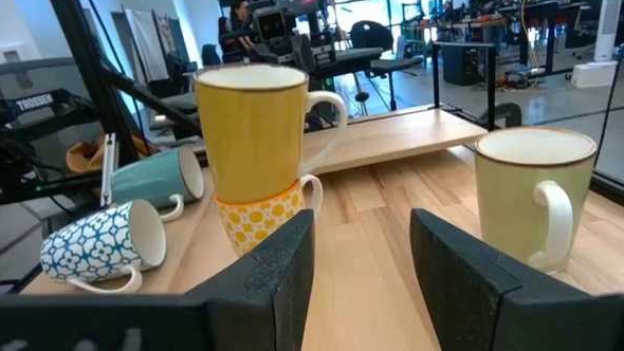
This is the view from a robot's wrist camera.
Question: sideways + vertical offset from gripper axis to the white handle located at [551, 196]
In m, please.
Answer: You'd move 0.150 meters right and 0.056 meters down.

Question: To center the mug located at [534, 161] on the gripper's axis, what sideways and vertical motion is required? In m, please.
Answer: Go 0.149 meters right and 0.039 meters down.

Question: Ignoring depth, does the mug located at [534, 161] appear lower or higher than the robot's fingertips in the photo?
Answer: The mug located at [534, 161] is higher in the photo.

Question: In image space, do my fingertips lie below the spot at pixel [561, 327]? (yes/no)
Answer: No.

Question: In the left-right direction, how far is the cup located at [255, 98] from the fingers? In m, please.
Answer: 0.069 meters left, more or less.

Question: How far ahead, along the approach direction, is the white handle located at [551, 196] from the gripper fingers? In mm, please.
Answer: 131 millimeters along the approach axis.

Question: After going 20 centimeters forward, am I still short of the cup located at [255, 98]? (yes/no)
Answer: No.

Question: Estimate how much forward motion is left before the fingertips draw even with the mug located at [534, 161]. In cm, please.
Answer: 15.9 centimeters forward.

